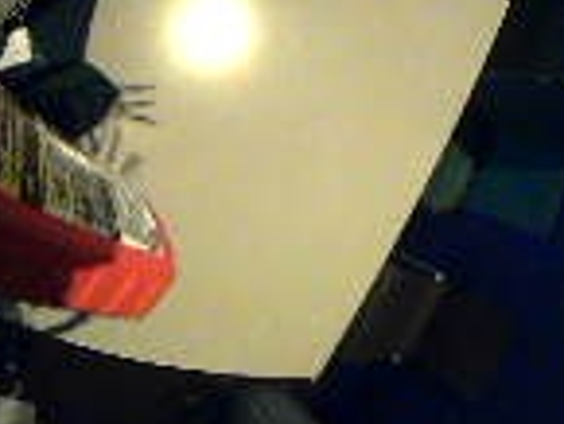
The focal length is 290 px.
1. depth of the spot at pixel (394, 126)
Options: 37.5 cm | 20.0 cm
37.5 cm
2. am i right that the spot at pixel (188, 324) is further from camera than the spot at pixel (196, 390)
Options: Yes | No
No
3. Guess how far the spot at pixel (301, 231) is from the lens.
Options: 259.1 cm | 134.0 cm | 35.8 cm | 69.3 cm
35.8 cm
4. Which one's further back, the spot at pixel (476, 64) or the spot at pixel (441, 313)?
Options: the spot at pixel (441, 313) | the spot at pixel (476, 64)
the spot at pixel (441, 313)
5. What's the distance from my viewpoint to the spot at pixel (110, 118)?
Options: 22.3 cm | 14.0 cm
22.3 cm
